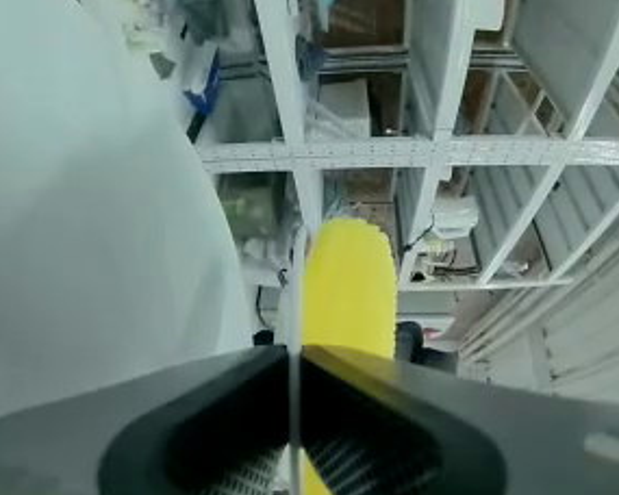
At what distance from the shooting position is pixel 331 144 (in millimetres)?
886

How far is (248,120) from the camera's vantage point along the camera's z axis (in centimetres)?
144.9

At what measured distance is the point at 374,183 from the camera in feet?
6.352

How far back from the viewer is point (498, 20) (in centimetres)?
55.1

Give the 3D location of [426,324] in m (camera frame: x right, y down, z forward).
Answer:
(0.841, 0.570, 2.363)

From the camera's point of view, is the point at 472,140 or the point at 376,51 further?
the point at 376,51

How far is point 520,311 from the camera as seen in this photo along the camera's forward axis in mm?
3030

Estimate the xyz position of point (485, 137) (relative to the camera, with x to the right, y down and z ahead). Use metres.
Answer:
(0.507, -0.293, 0.845)

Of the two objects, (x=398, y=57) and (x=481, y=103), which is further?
(x=481, y=103)

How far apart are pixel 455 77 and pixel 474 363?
465.4 centimetres

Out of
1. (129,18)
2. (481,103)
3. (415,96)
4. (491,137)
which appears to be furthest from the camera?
(481,103)

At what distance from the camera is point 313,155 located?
926mm

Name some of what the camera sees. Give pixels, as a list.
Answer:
- corn (348,285)

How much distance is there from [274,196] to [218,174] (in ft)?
0.847

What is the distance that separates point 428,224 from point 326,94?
67.4 centimetres

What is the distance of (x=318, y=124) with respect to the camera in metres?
0.955

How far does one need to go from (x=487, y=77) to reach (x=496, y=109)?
6.00 inches

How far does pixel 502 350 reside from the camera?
12.622 ft
